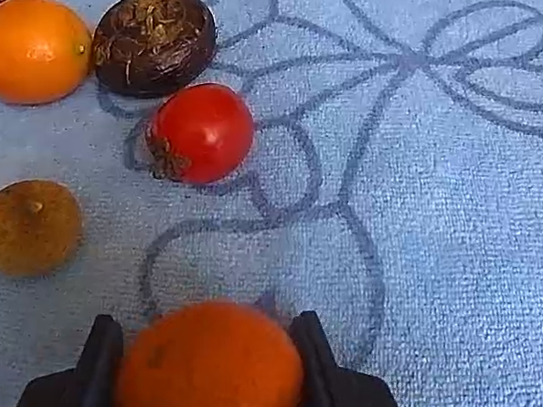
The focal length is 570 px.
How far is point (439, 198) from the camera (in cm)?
14.2
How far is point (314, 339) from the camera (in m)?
0.106
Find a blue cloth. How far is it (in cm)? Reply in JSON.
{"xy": [532, 130], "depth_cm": 14.9}
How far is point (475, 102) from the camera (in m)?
0.159
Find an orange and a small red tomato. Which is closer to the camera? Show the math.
Orange: pixel (209, 400), depth ≈ 9.0 cm
Small red tomato: pixel (203, 130), depth ≈ 14.4 cm
Comparison: 9.0 < 14.4
Closer: orange
